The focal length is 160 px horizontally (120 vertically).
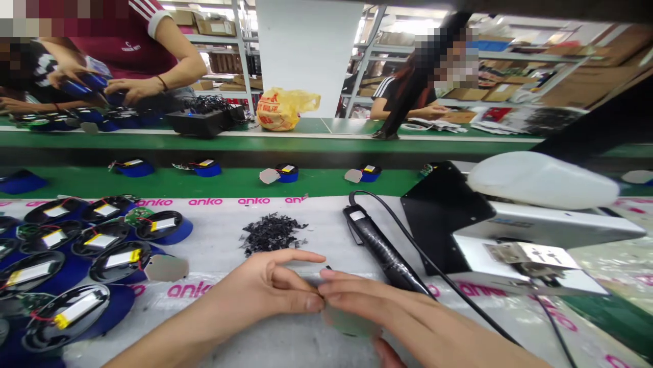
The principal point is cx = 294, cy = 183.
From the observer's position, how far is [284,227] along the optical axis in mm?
273

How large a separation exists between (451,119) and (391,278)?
2439mm

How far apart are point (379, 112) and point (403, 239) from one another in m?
0.979

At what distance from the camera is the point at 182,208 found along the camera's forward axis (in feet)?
1.005

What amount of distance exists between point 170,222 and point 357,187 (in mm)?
392

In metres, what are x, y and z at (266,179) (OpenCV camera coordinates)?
(-0.062, -0.011, 0.351)

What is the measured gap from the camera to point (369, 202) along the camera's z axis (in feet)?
1.040

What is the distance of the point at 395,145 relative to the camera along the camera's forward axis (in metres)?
0.690

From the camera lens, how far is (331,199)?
0.341m

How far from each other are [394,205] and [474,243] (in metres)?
0.135

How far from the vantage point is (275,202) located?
0.327m

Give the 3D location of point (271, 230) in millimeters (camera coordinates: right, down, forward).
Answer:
(-38, 104, 262)

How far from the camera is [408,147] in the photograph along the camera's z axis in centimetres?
69.8

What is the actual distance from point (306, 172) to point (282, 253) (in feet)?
0.986

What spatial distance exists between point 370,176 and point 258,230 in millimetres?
315

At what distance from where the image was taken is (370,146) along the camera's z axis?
68.3 centimetres

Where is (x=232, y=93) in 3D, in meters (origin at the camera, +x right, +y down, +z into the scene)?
(-0.609, -1.162, 1.572)

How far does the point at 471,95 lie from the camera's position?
5.465 ft
